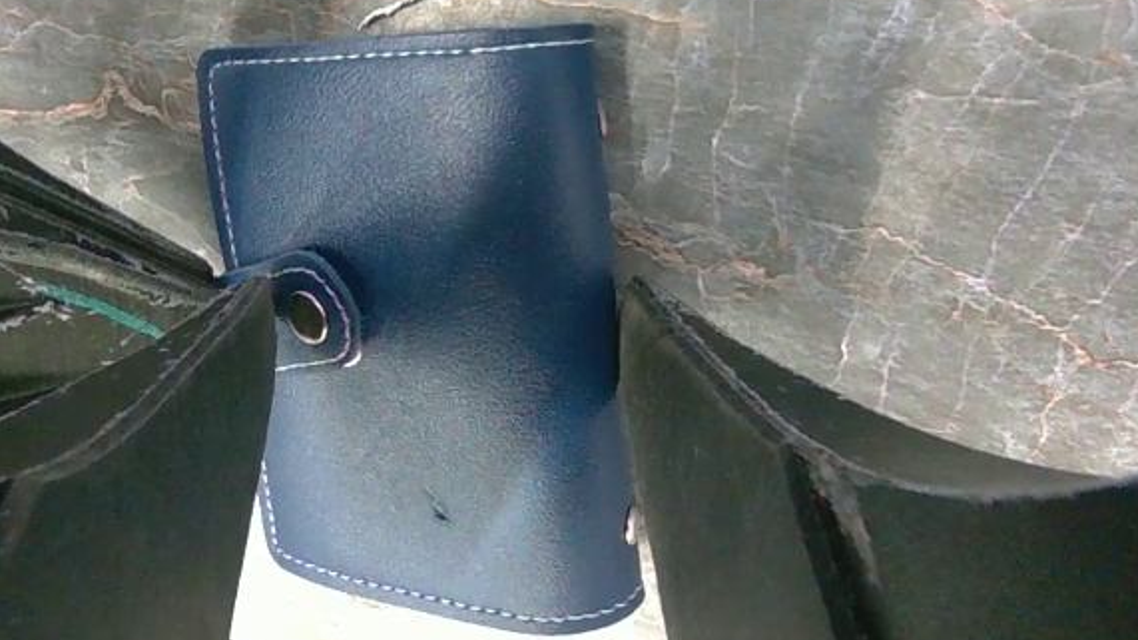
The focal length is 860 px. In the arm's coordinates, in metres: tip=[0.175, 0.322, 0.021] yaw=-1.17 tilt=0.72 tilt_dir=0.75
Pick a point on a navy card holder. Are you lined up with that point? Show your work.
Navy card holder: pixel (403, 148)
Going straight down, the gripper lands at: (445, 293)
Error right in the picture ≈ -0.007 m
Error up in the picture ≈ 0.025 m
Picture right, in the arm's axes = (cos(yaw), sin(yaw)) = (cos(-1.17), sin(-1.17)) = (0.390, -0.921)
Picture up, in the arm's axes = (-sin(yaw), cos(yaw)) = (0.921, 0.390)
Move = error right · picture right + error up · picture up = -0.007 · (0.390, -0.921) + 0.025 · (0.921, 0.390) = (0.020, 0.016) m
Goal = tip + move = (0.175, 0.322) + (0.020, 0.016) = (0.195, 0.338) m
Distance to move = √(0.020² + 0.016²) = 0.026 m
Lined up (within 0.02 m)? 0.026 ≥ 0.02, so no
